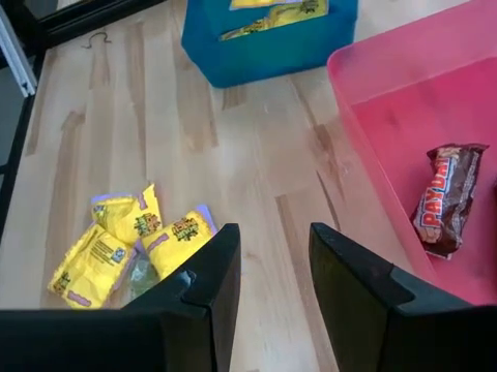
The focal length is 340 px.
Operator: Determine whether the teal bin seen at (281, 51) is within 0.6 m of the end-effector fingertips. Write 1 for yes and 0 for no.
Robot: 1
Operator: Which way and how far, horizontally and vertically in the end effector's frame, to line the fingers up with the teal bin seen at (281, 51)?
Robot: right by 0.020 m and up by 0.063 m
